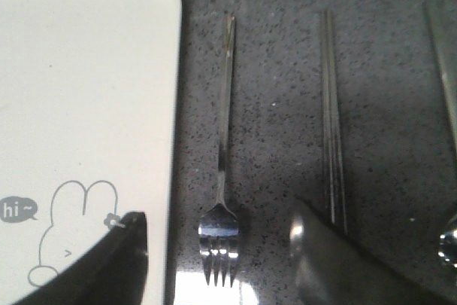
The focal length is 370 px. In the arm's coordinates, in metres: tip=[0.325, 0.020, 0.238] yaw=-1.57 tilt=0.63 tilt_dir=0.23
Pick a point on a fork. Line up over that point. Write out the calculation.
Fork: at (219, 230)
Going straight down, the gripper lands at: (254, 232)
Error right in the picture: about -0.021 m
Error up in the picture: about 0.002 m
Picture right, in the arm's axes = (cos(yaw), sin(yaw)) = (cos(-1.57), sin(-1.57)) = (0.001, -1.000)
Picture up, in the arm's axes = (-sin(yaw), cos(yaw)) = (1.000, 0.001)
Move = error right * picture right + error up * picture up = -0.021 * (0.001, -1.000) + 0.002 * (1.000, 0.001) = (0.002, 0.021) m
New position = tip + move = (0.325, 0.020) + (0.002, 0.021) = (0.327, 0.041) m
Length of the move = sqrt(0.002^2 + 0.021^2) = 0.021 m
Lined up before moving (within 0.02 m)? 0.021 >= 0.02, so no
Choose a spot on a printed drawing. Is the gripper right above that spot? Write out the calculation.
Printed drawing: at (83, 213)
Going straight down, the gripper lands at: (254, 232)
Error right in the picture: about -0.115 m
Error up in the picture: about 0.015 m
Picture right, in the arm's axes = (cos(yaw), sin(yaw)) = (cos(-1.57), sin(-1.57)) = (0.001, -1.000)
Picture up, in the arm's axes = (-sin(yaw), cos(yaw)) = (1.000, 0.001)
Move = error right * picture right + error up * picture up = -0.115 * (0.001, -1.000) + 0.015 * (1.000, 0.001) = (0.015, 0.115) m
New position = tip + move = (0.325, 0.020) + (0.015, 0.115) = (0.340, 0.135) m
Length of the move = sqrt(0.015^2 + 0.115^2) = 0.116 m
Lined up (within 0.02 m)? 0.116 >= 0.02, so no
